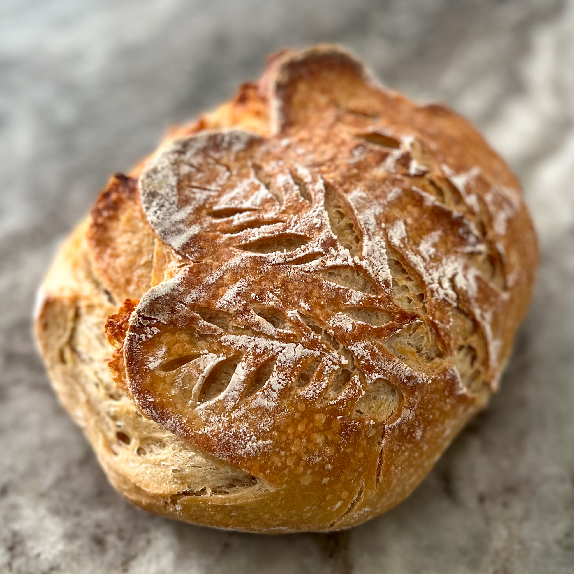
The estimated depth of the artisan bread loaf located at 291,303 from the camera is 14.7 in.
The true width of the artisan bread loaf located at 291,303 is 8.3 in.
